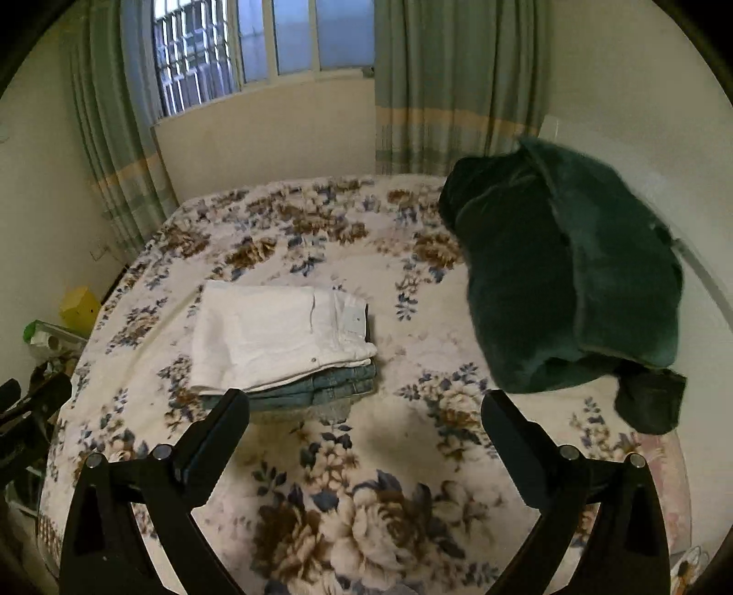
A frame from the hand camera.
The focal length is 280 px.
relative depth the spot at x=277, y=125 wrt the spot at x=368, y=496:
0.723m
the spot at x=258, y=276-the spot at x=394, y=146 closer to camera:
The spot at x=258, y=276
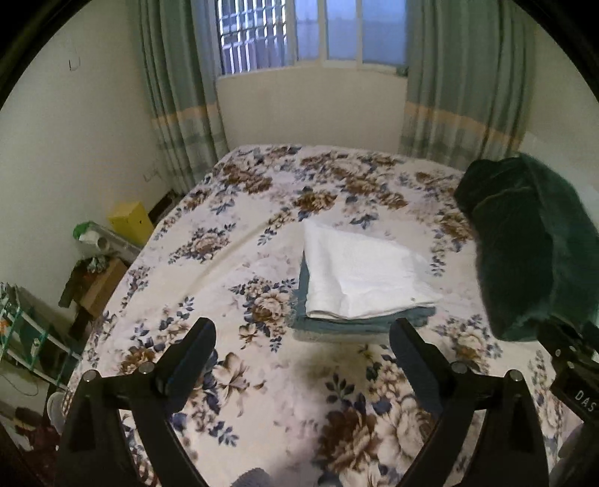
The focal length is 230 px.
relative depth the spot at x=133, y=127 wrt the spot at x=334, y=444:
0.872m
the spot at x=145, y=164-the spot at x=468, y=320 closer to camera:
The spot at x=468, y=320
